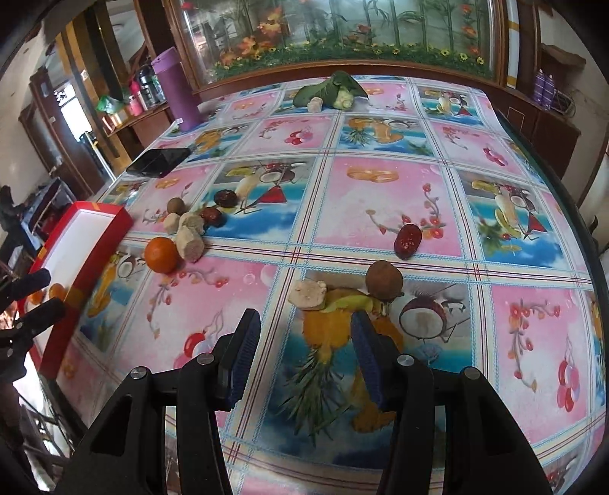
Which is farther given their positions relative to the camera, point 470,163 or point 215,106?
point 215,106

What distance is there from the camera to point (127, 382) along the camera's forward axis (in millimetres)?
55

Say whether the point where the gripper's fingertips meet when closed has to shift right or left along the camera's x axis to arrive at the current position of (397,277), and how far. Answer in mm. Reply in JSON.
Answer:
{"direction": "right", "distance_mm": 58}

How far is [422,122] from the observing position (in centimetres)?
30.0

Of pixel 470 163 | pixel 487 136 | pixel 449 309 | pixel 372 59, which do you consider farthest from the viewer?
pixel 372 59

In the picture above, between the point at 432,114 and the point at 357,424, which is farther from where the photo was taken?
the point at 432,114

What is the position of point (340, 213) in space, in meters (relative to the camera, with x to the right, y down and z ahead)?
(0.033, -0.035, 0.201)

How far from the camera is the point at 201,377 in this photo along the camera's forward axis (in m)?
0.066

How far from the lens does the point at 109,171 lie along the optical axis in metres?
1.661

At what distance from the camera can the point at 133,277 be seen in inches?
7.88

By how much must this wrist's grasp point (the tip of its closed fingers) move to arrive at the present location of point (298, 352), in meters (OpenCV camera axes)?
(-0.003, 0.024, 0.007)

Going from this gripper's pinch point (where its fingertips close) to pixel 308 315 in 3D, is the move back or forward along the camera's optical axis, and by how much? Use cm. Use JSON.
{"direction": "forward", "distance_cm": 2.1}

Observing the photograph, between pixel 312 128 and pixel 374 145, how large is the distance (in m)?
0.107

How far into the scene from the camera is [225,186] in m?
0.261

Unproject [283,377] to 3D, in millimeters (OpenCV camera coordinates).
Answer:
(-12, 75, 127)

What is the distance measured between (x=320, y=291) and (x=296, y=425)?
84 mm

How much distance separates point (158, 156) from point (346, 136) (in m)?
0.349

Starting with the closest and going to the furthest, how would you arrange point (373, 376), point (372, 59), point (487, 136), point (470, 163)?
1. point (373, 376)
2. point (470, 163)
3. point (487, 136)
4. point (372, 59)

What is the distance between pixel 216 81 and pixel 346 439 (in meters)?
1.645

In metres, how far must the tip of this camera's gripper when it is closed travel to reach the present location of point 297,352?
0.026

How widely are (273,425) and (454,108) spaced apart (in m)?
0.540

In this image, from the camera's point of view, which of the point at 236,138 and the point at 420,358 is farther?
the point at 236,138

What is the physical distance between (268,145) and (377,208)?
0.195 m

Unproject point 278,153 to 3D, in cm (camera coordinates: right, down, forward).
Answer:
(-3.2, -13.1, 28.3)

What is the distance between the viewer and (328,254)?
0.177 m

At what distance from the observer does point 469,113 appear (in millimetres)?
308

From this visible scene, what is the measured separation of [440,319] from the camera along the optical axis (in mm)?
131
